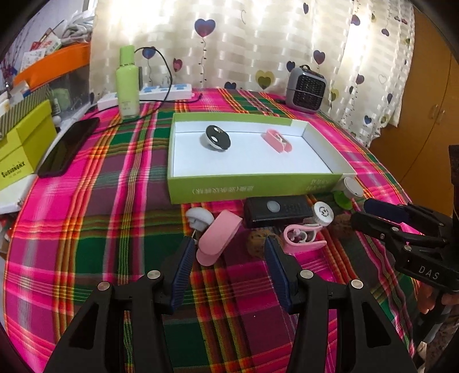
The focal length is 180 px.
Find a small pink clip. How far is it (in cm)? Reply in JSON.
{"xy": [273, 137], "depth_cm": 25.9}
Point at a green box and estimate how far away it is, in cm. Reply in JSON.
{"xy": [252, 154], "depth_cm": 24.4}
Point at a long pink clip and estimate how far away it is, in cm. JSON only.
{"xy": [306, 233], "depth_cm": 15.9}
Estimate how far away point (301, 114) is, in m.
0.435
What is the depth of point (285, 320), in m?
0.109
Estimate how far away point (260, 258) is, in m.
0.145
